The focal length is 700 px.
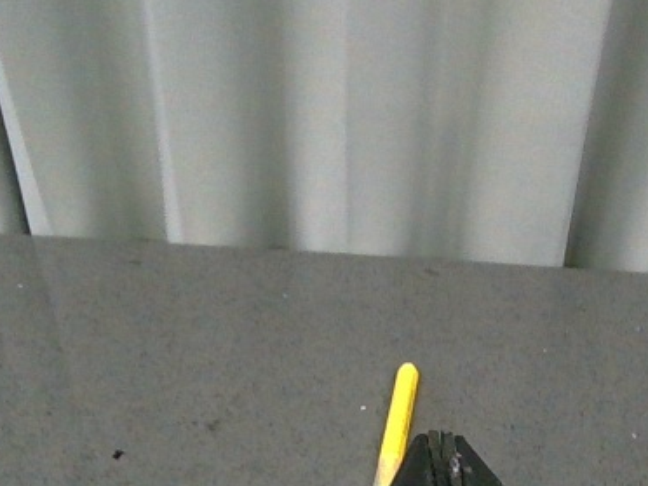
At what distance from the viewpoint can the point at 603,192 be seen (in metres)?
0.663

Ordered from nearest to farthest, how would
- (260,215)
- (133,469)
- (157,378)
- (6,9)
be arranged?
(133,469)
(157,378)
(6,9)
(260,215)

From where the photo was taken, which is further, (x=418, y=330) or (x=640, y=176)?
(x=640, y=176)

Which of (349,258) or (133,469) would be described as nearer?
(133,469)

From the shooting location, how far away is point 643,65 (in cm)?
60.1

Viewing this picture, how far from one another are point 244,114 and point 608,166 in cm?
34.3

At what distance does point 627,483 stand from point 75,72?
1.861 ft

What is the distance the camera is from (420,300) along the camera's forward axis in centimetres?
61.0

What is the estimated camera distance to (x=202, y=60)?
0.618 meters

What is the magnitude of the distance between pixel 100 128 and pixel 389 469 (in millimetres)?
446

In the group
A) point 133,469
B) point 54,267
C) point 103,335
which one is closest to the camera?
point 133,469

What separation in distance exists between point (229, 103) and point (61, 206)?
0.206 m

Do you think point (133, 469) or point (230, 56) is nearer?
point (133, 469)

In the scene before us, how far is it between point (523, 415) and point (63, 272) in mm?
427

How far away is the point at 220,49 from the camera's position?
2.025ft

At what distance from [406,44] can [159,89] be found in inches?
8.48

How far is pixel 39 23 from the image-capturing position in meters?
0.622

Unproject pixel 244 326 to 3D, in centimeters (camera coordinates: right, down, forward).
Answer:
(-6.5, 7.0, 57.4)

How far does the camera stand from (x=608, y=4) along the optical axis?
1.773 feet

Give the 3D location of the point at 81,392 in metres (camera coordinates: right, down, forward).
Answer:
(-0.174, 0.108, 0.500)

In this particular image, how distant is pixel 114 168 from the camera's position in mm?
716

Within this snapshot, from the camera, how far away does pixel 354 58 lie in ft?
1.926

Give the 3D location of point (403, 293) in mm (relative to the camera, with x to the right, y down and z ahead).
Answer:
(71, 46, 619)
